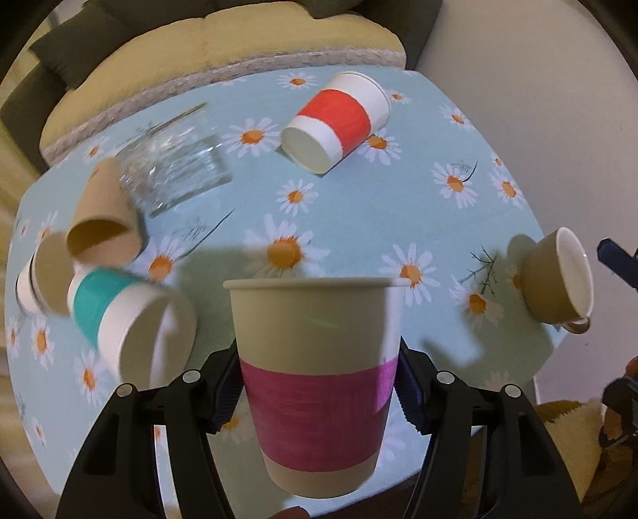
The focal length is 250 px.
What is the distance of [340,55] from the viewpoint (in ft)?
1.587

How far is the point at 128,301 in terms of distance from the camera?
0.337ft

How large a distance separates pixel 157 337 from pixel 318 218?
152mm

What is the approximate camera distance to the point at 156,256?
17.4 cm

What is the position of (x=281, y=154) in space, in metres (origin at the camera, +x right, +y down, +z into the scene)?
(-0.038, -0.109, 0.220)

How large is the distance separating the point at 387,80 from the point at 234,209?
12.57 inches

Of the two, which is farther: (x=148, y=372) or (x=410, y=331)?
(x=410, y=331)

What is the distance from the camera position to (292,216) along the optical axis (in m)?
0.200

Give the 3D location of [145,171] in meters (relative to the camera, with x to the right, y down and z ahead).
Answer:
(-0.137, -0.075, 0.146)

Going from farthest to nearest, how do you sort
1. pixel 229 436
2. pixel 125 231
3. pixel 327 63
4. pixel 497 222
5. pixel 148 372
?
1. pixel 327 63
2. pixel 497 222
3. pixel 125 231
4. pixel 229 436
5. pixel 148 372

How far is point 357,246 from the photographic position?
0.649 ft

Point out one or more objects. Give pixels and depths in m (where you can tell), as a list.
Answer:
- pink-banded paper cup [315, 383]: 0.066 m
- red-banded cup [337, 126]: 0.173 m
- clear glass [176, 172]
- teal-banded cup [128, 319]: 0.094 m
- black-banded cup [36, 280]
- brown cup [104, 224]

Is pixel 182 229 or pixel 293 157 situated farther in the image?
pixel 293 157

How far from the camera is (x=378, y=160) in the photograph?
0.759 feet

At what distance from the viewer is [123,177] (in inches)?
5.35

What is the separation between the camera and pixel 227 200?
19.8 centimetres

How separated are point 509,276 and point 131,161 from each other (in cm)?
36.9

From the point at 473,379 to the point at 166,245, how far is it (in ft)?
0.953
